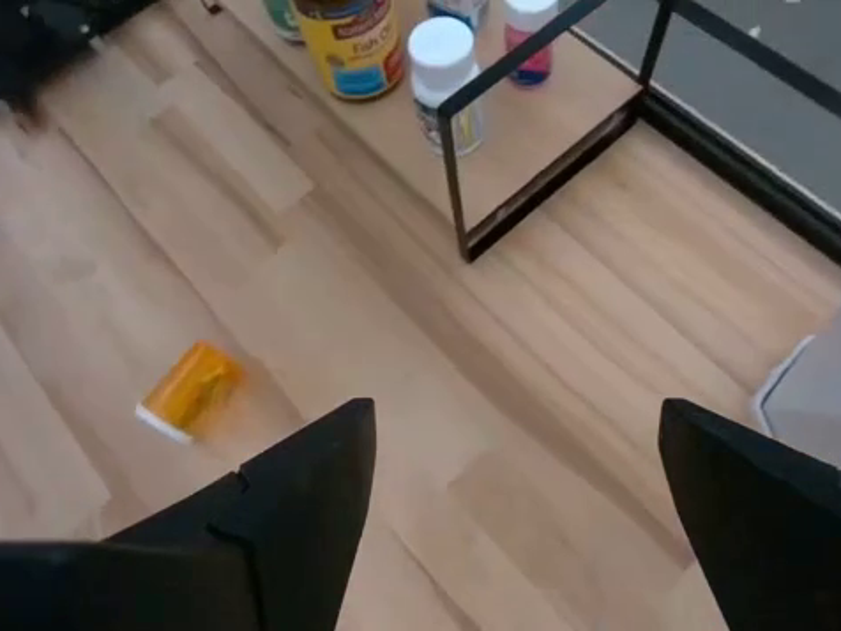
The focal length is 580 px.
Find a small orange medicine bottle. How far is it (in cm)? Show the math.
Pixel: (198, 382)
Edge pixels: (158, 430), (222, 354)
Apparent size = sqrt((222 - 158)^2 + (430 - 354)^2) = 99 px
True size: about 6.8 cm
Depth = focal length * true size / apparent size = 580 * 6.8 / 99 = 39.8 cm
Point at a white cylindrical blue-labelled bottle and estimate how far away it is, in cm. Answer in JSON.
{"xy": [442, 41], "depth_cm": 37.7}
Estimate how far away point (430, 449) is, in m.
0.422
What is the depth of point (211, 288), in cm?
47.9
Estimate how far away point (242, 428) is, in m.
0.436
